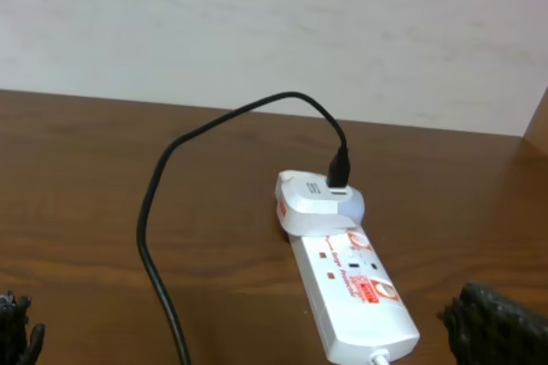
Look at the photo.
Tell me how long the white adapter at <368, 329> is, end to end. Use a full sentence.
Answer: Physically, the white adapter at <368, 329> is about 16.0 cm in length.
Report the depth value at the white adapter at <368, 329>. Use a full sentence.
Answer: Measured from the camera, the white adapter at <368, 329> is 28.0 cm away.
